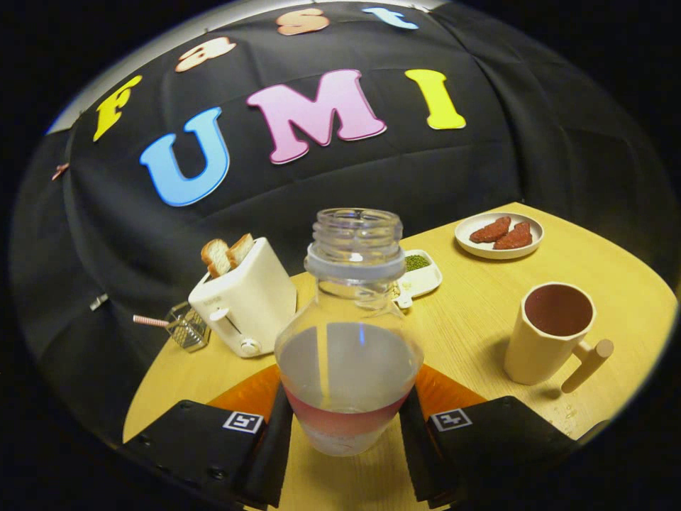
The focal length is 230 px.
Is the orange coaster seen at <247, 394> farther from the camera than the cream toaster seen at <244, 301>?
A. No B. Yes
A
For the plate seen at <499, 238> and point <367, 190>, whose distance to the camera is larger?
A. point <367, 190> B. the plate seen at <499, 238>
A
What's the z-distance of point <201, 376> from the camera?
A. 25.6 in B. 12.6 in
B
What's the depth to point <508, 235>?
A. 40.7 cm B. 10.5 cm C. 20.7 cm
A
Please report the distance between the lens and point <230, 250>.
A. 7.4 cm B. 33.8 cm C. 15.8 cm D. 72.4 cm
B
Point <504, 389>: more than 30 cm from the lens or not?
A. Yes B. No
B
